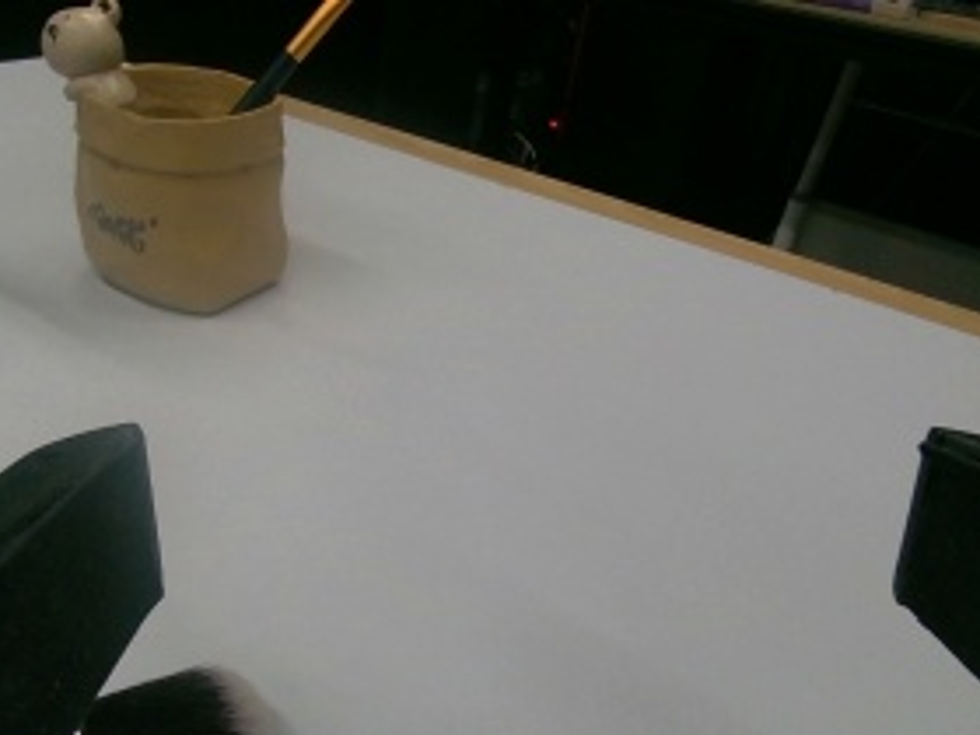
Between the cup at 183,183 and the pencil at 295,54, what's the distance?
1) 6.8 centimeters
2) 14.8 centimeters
1
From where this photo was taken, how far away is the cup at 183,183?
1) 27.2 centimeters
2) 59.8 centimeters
1
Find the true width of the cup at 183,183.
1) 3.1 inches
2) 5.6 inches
1
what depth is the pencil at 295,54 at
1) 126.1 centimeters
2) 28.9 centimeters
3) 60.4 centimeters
2
